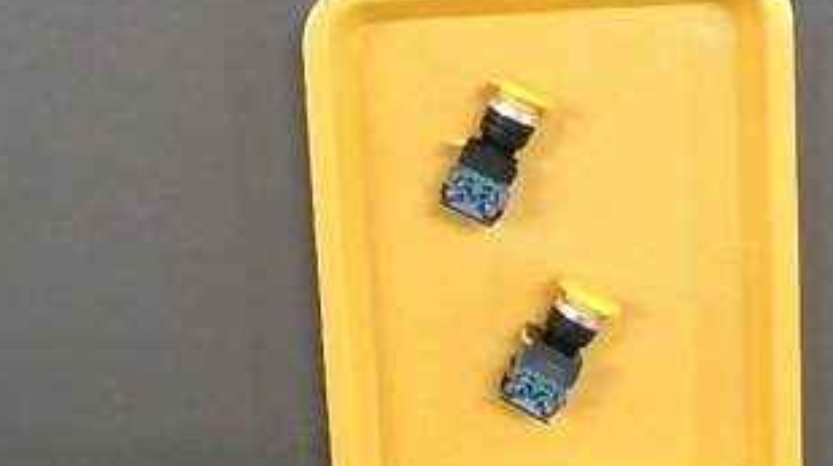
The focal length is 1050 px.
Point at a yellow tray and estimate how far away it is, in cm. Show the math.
Pixel: (653, 192)
Endpoints: (318, 269), (795, 251)
Span in the image = √((795 − 318)² + (269 − 251)²) = 477 px
Physical span ≈ 26.9 cm
Depth = focal length × physical span / span in the image = 1050 × 26.9 / 477 = 59.2 cm
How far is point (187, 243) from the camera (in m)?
0.622
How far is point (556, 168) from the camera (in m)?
0.603
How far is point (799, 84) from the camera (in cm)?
59.4
